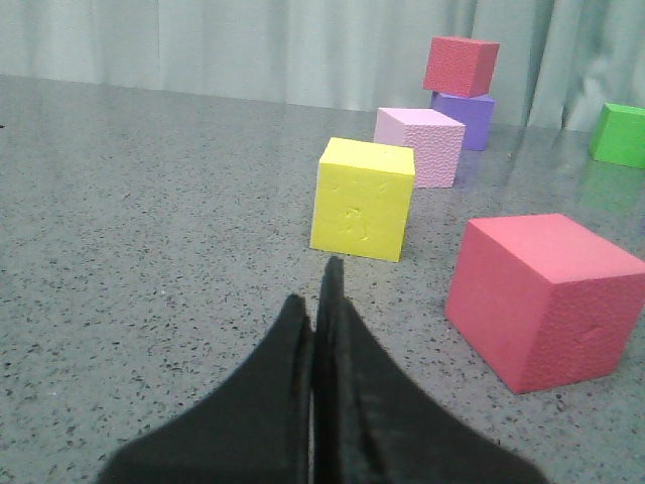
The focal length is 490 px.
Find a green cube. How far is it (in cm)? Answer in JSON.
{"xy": [620, 133], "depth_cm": 58.7}
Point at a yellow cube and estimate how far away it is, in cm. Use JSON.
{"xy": [363, 198], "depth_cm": 30.9}
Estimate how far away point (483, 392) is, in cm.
22.2
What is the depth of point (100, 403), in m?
0.196
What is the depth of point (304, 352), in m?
0.102
